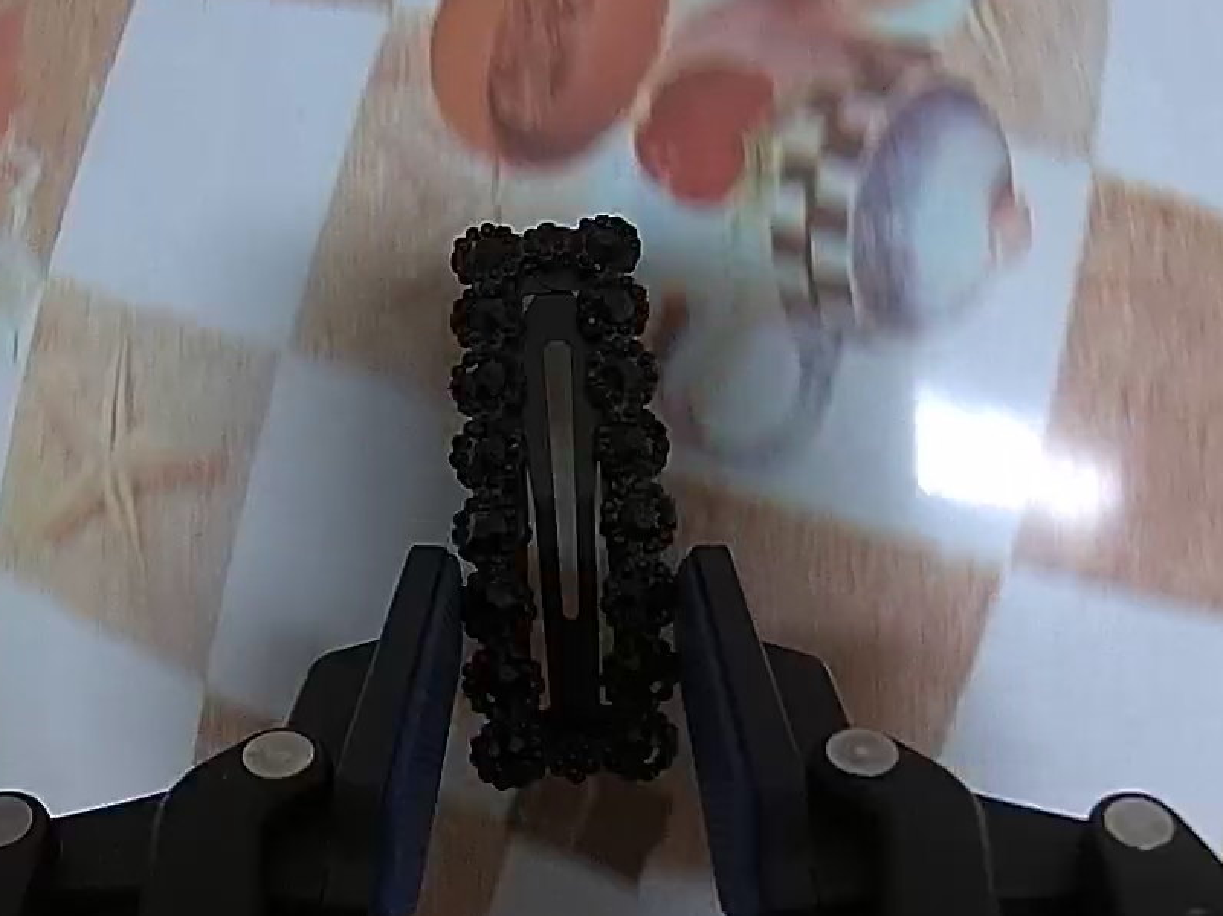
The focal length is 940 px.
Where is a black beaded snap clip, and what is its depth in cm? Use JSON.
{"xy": [558, 455], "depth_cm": 11.5}
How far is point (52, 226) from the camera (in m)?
0.180
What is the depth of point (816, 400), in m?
0.144
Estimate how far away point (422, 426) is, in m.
0.157
